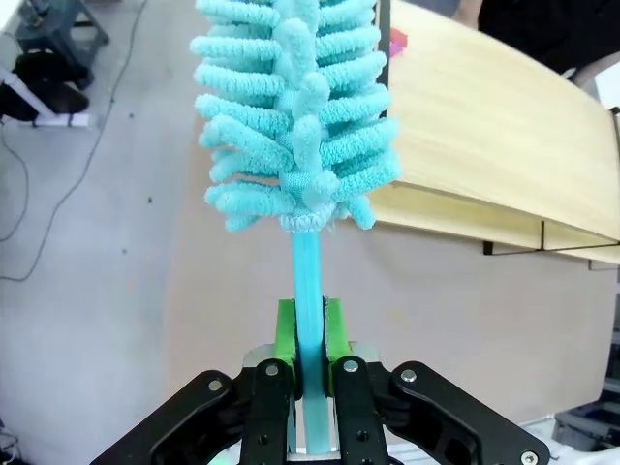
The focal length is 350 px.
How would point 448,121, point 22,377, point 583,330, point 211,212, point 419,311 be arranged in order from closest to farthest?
point 448,121 < point 211,212 < point 419,311 < point 583,330 < point 22,377

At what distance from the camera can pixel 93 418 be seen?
1.037m

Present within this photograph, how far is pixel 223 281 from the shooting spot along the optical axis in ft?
1.862

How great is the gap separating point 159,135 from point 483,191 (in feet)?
3.943

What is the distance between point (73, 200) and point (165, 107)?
498 mm

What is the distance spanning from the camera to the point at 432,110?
28.3 centimetres

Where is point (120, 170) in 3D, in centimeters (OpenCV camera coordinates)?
(-69.7, -25.0, 114.9)

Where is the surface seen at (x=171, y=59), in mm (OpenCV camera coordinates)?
(-558, -718, 1218)

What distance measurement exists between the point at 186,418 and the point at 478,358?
712mm

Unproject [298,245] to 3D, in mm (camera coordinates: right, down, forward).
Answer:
(-4, 3, 117)

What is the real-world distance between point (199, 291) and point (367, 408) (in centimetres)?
51.2

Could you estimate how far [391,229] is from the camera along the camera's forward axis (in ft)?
2.073

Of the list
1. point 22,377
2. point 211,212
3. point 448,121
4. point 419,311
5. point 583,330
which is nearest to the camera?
point 448,121

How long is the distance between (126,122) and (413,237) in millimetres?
1122

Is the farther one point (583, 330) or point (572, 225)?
point (583, 330)

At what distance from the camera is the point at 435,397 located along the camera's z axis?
3.66 inches

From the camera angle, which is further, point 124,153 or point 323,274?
point 124,153

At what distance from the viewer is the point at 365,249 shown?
0.619 m

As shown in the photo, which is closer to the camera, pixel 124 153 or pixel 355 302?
pixel 355 302

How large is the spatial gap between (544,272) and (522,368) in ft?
0.758

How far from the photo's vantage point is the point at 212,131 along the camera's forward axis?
0.097m

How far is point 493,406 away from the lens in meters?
0.655

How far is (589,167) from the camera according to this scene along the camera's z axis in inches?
12.79
